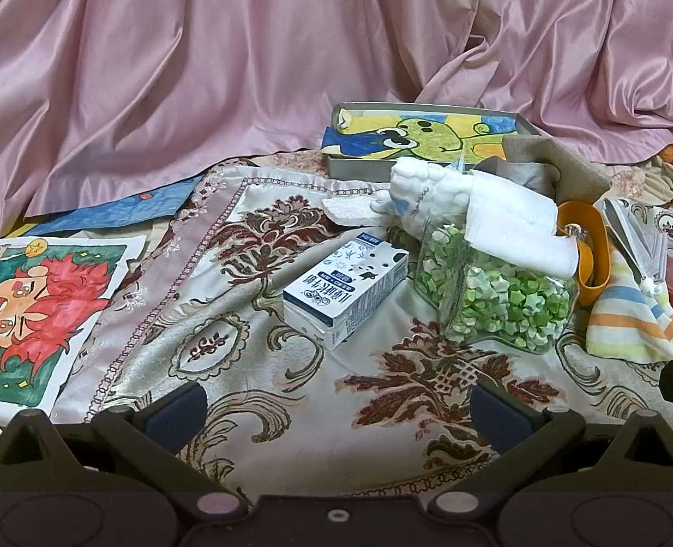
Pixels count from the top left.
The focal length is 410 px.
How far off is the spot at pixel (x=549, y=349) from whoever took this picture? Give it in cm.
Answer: 29.9 centimetres.
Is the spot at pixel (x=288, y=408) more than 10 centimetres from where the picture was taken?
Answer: Yes.
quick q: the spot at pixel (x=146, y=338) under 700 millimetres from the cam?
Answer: Yes.
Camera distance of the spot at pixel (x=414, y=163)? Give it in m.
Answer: 0.327 metres.
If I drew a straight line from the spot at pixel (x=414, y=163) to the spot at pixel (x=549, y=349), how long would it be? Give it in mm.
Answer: 191 millimetres.
